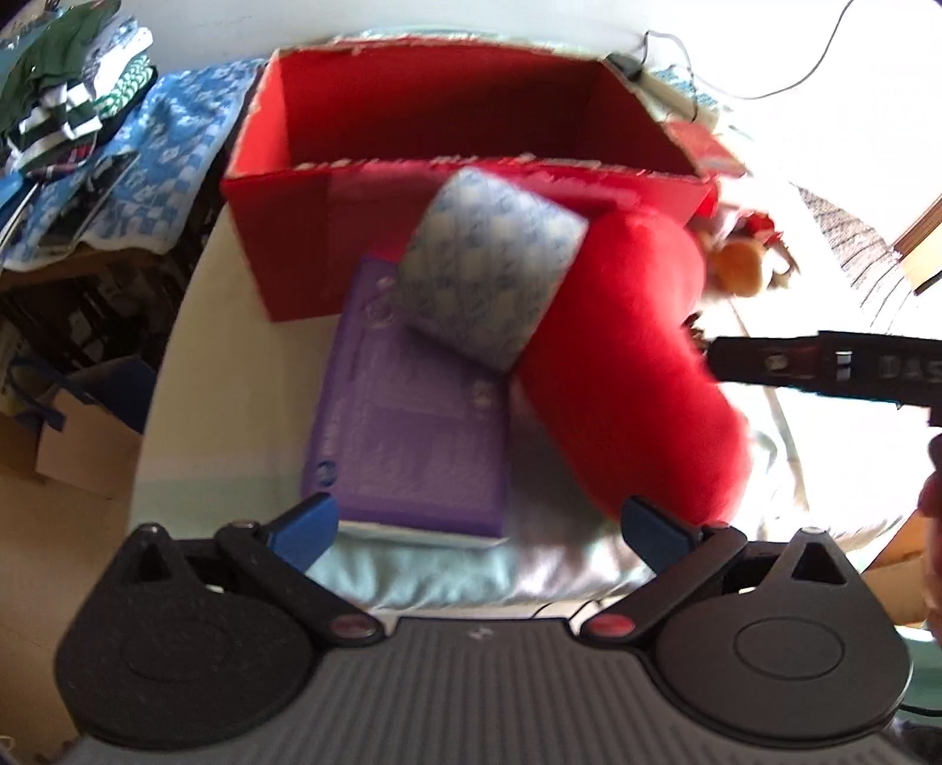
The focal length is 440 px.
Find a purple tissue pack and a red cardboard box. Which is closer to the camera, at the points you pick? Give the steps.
Purple tissue pack: pixel (407, 447), depth: about 18.8 cm
Red cardboard box: pixel (351, 136), depth: about 32.2 cm
Compare the depths: 18.8 < 32.2
Closer to the camera: purple tissue pack
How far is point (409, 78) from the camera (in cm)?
28.1
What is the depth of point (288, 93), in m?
0.262
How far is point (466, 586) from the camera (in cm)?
22.4
